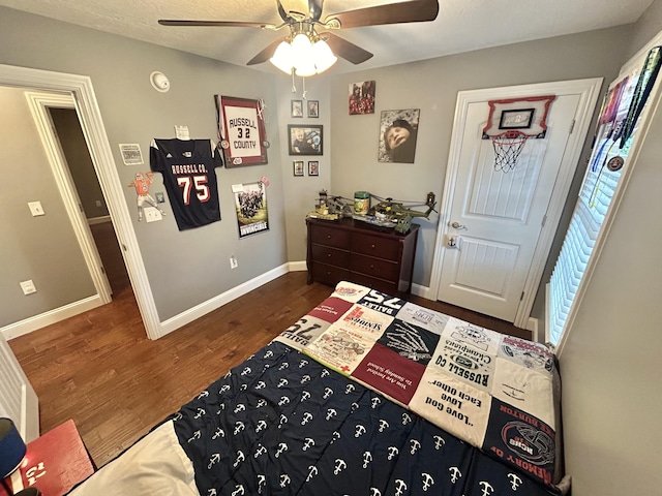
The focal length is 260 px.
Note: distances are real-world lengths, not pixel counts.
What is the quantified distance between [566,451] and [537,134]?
209 centimetres

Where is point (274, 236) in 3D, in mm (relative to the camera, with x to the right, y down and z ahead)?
(-711, -150, 3273)

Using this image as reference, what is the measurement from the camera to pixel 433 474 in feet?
2.95

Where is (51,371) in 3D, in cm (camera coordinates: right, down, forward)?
(-215, 95, 200)

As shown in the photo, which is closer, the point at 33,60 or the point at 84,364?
the point at 33,60

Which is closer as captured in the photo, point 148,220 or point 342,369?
point 342,369

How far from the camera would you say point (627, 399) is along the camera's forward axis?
69cm

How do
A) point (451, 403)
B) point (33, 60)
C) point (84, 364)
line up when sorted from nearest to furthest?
point (451, 403), point (33, 60), point (84, 364)

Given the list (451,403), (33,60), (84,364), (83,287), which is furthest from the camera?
(83,287)

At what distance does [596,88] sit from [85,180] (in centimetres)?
738

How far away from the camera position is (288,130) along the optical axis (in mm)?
2967

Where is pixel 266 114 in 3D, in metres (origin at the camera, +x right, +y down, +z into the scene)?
(-0.69, -1.43, 2.78)

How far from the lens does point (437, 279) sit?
282 centimetres

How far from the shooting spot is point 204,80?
2.25m

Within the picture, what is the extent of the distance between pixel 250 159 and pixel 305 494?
266 cm

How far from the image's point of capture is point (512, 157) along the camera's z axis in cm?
216

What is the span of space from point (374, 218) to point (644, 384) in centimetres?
224

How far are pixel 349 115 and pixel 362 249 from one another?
1.48 metres

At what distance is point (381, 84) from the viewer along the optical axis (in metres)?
2.57

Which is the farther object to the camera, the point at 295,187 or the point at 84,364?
the point at 295,187

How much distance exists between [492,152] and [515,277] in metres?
1.15

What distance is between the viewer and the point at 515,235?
2.29 metres

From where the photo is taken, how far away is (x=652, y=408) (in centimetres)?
58
